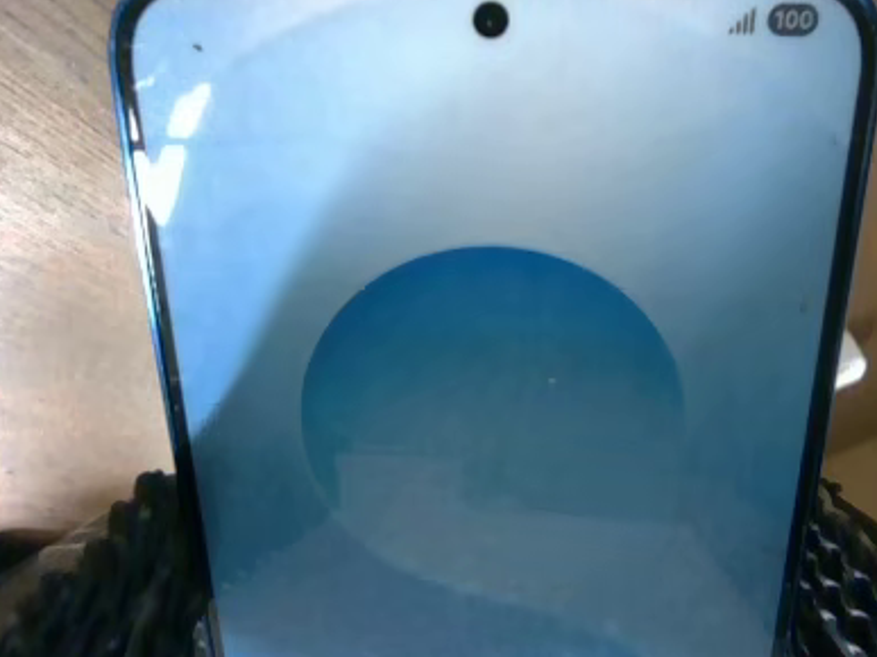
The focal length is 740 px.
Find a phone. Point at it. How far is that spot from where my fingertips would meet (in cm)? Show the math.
Where the fingertips would meet: at (503, 524), depth ≈ 9.5 cm
Phone: at (497, 171), depth ≈ 7.5 cm
Forward = object depth - fingertip depth = 7.5 - 9.5 = -2.0 cm
Right of the fingertips ≈ 0.0 cm
Down from the fingertips ≈ -4.3 cm
Distance = √(forward² + right² + down²) = √((-2.0)² + 0.0² + (-4.3)²) = 4.7 cm
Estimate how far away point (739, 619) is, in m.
0.090
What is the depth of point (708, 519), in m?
0.086
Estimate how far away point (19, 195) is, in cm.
24.2
